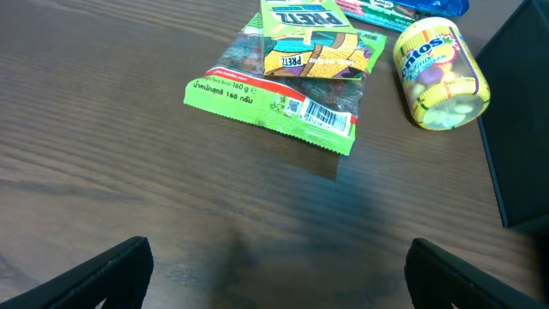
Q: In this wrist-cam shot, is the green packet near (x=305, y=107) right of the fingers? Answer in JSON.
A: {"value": true}
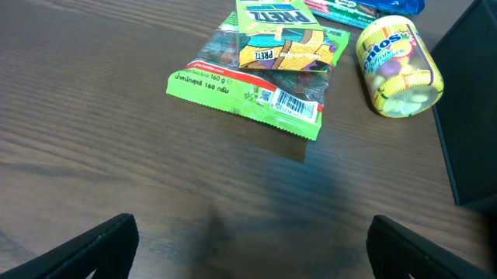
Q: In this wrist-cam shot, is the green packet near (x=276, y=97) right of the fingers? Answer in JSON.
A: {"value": true}
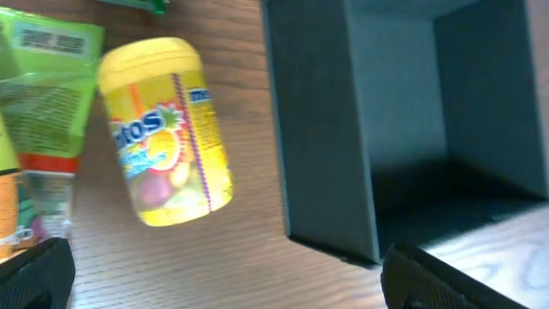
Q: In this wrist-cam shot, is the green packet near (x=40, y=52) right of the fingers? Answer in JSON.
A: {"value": false}
